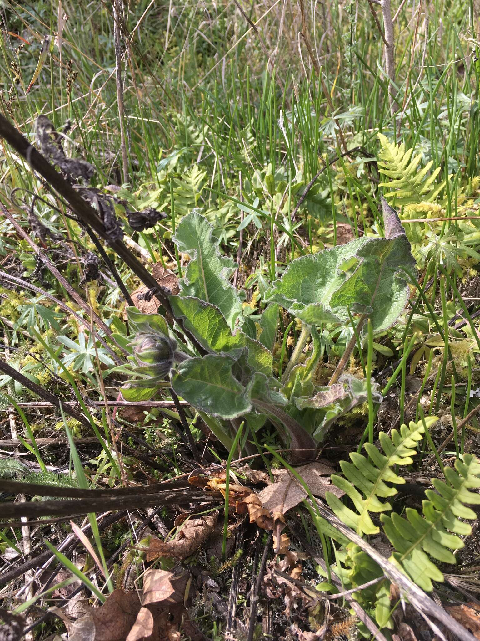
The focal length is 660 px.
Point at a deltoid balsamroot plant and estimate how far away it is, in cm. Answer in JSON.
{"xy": [252, 345], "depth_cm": 46.7}
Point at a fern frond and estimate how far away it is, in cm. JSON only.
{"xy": [374, 477], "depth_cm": 43.0}
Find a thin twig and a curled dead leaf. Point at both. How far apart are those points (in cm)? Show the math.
Thin twig: at (185, 428), depth ~ 49.8 cm
Curled dead leaf: at (294, 489), depth ~ 47.4 cm
Offset in the image plane ~ 9.0 cm
Depth offset = 49.8 - 47.4 = 2.4 cm
Distance = sqrt(offset in the image plane**2 + depth offset**2) = sqrt(9.0**2 + 2.4**2) = 9.3 cm
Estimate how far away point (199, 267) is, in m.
0.500
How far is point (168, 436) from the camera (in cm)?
55.5
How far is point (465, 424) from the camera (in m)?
0.492
